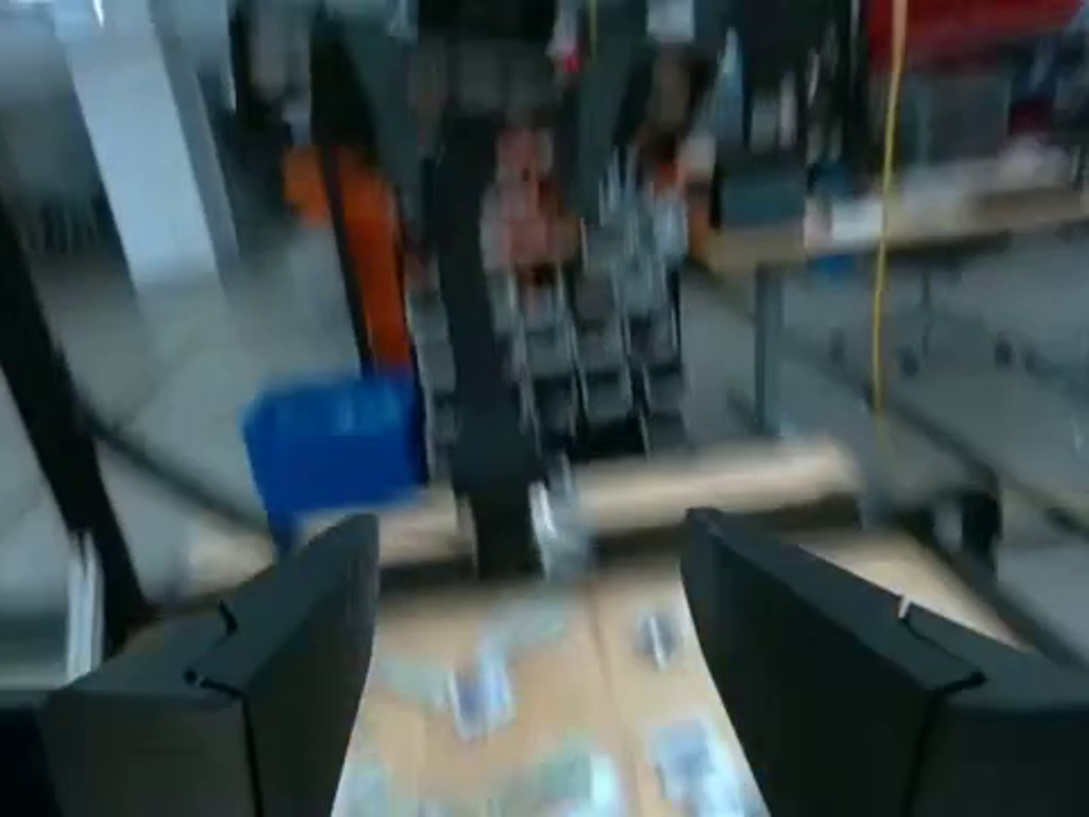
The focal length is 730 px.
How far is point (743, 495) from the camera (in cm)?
76.1
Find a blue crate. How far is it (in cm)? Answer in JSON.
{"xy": [330, 432], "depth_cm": 235.6}
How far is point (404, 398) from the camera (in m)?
2.540
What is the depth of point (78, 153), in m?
5.547
